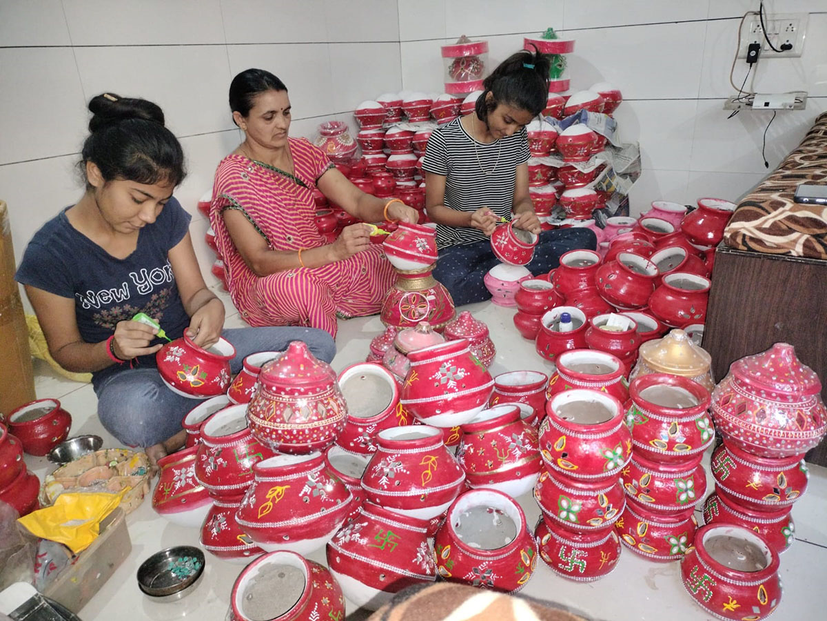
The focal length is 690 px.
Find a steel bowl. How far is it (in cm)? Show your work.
Location: (171, 573)
Edges: (139, 588), (203, 557)
Span in pixels = sqrt((203 - 139)^2 + (588 - 557)^2) = 71 px
Actual span ≈ 11.7 cm
Distance = focal length * actual span / span in pixels = 690 * 11.7 / 71 = 113.7 cm
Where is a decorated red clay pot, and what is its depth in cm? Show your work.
Location: (293, 504)
Edges: (237, 521), (344, 486)
Span in pixels = sqrt((344 - 237)^2 + (521 - 486)^2) = 113 px
Actual span ≈ 16.3 cm
Distance = focal length * actual span / span in pixels = 690 * 16.3 / 113 = 99.5 cm
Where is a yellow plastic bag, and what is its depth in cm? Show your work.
Location: (73, 518)
Edges: (29, 530), (127, 488)
Span in pixels = sqrt((127 - 29)^2 + (530 - 488)^2) = 107 px
Actual span ≈ 17.7 cm
Distance = focal length * actual span / span in pixels = 690 * 17.7 / 107 = 114.1 cm
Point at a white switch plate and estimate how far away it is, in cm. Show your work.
Location: (774, 34)
Edges: (741, 40), (806, 29)
Span in pixels = sqrt((806 - 741)^2 + (40 - 29)^2) = 66 px
Actual span ≈ 21.8 cm
Distance = focal length * actual span / span in pixels = 690 * 21.8 / 66 = 227.9 cm
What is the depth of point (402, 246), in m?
1.533
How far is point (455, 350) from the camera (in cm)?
110.8
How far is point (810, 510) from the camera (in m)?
1.206
